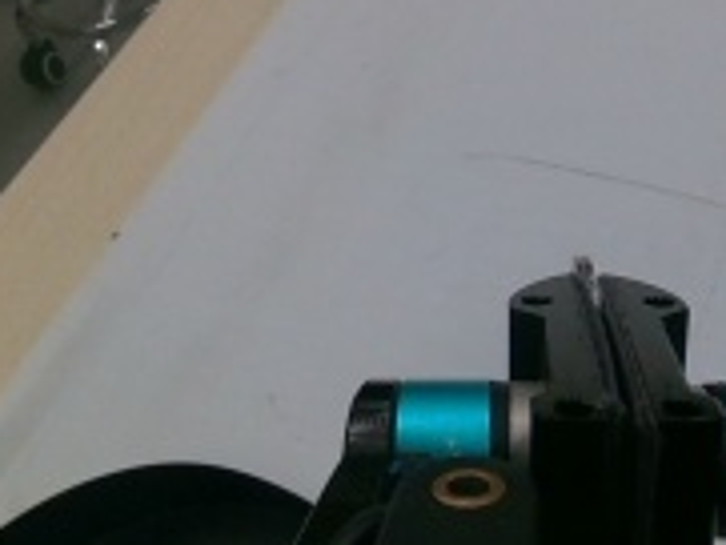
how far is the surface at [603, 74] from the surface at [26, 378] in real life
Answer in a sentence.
The vector from the surface at [26, 378] to the surface at [603, 74] has a length of 222mm.
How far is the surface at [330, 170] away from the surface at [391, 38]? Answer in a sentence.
The actual distance between the surface at [330, 170] and the surface at [391, 38] is close to 65mm.
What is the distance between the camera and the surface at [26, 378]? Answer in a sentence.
The depth of the surface at [26, 378] is 307mm.
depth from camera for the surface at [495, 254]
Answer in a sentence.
From the viewpoint of this photo, the surface at [495, 254] is 277mm away.
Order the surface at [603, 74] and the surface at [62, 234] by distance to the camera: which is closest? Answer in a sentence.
Out of the surface at [603, 74] and the surface at [62, 234], closest to the camera is the surface at [603, 74].
